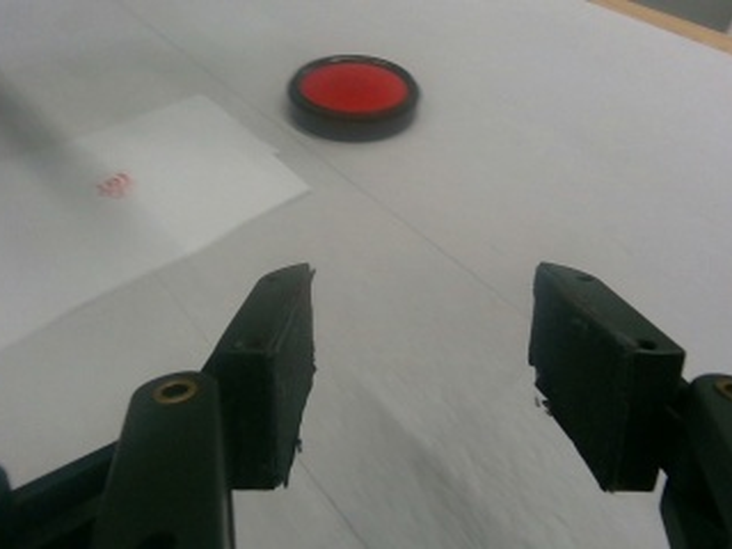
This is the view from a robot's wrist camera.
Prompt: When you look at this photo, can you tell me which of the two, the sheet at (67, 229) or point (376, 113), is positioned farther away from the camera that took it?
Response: Point (376, 113).

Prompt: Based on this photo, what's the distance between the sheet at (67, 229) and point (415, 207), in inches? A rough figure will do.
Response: 6 inches.

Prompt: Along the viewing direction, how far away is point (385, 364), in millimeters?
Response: 161 millimeters.

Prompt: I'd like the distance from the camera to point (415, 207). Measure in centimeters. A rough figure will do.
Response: 21 centimeters.

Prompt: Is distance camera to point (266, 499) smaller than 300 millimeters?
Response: Yes.

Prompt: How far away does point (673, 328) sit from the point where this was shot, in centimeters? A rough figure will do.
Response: 17 centimeters.

